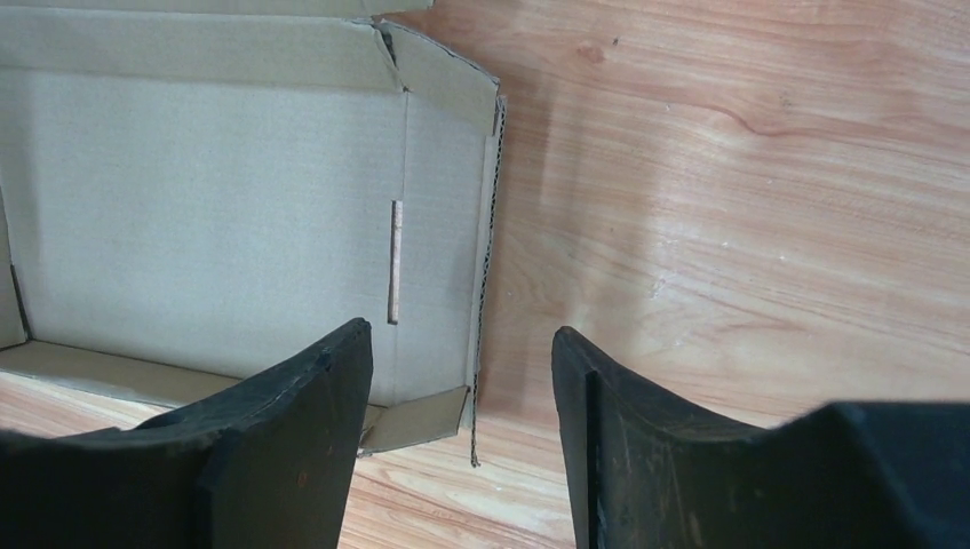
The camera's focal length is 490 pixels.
<question>gripper left or right of the cardboard strip at [227, 48]?</question>
<answer>right</answer>
<question>Horizontally in the image, which side of the gripper is the box at [251, 148] on?</question>
<answer>left</answer>
<question>On screen, must the cardboard strip at [227, 48] move down or up to reach the box at [251, 148]?</question>
<answer>down</answer>
